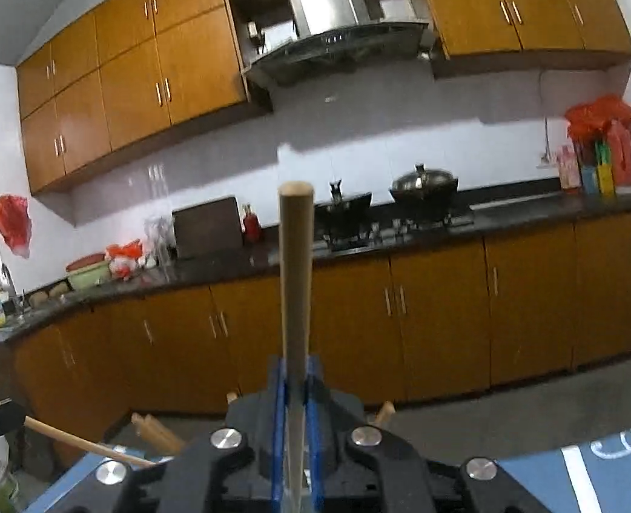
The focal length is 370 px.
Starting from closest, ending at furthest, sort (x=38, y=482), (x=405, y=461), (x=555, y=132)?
(x=405, y=461), (x=38, y=482), (x=555, y=132)

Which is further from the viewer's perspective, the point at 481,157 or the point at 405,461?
the point at 481,157

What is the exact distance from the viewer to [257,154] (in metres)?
1.988

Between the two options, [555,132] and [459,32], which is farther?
[555,132]

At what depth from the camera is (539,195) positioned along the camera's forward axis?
171.2cm

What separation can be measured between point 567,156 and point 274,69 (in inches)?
61.21

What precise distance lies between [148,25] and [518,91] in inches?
78.48

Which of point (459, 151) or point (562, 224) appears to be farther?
point (459, 151)

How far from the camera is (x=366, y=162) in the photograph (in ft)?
6.215

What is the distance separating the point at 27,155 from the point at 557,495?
2.871 metres

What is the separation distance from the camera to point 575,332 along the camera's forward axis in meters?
1.320

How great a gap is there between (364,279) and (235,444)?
4.553 feet

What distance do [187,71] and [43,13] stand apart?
1.334m

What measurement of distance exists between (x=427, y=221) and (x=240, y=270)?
83.4 centimetres

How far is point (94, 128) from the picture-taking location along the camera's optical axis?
1.729 metres

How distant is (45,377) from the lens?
4.306 feet

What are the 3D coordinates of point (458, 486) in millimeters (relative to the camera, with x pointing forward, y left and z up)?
(65, -32, -49)

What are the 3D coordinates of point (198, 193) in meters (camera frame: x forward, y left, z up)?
(2.096, 0.685, 0.376)

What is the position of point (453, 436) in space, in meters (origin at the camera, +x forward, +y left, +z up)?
(1.287, -0.562, -0.707)

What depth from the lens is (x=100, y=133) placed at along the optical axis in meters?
1.727

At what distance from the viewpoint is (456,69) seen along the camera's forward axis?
1598 mm

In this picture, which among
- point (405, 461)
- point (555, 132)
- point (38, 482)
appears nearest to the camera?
point (405, 461)

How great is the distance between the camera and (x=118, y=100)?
1.667 meters
